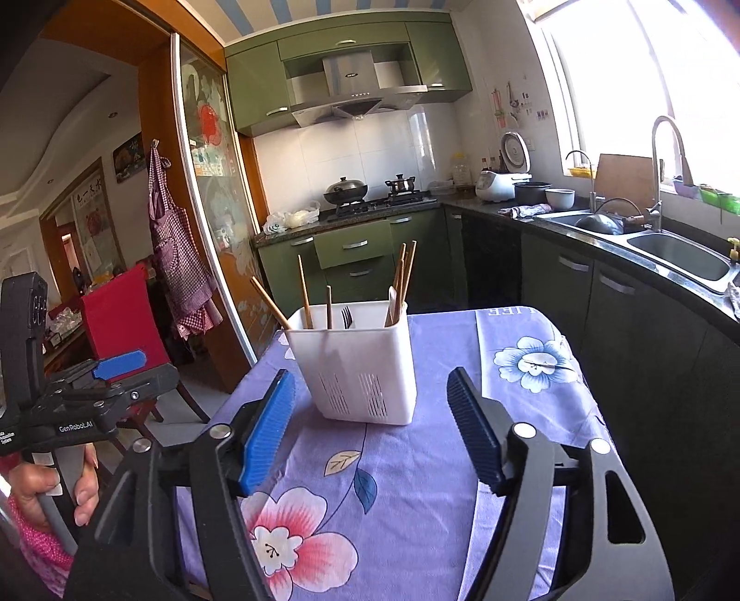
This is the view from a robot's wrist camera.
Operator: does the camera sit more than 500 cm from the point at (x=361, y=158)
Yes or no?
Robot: No
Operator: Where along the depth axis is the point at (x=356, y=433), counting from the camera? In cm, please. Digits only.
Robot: 35.6
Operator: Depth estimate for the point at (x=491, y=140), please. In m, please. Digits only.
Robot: 1.693
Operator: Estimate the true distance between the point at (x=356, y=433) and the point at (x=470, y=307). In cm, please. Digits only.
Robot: 156.7
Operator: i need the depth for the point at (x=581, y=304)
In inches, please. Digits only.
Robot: 27.2
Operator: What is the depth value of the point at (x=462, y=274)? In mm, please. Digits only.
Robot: 1759
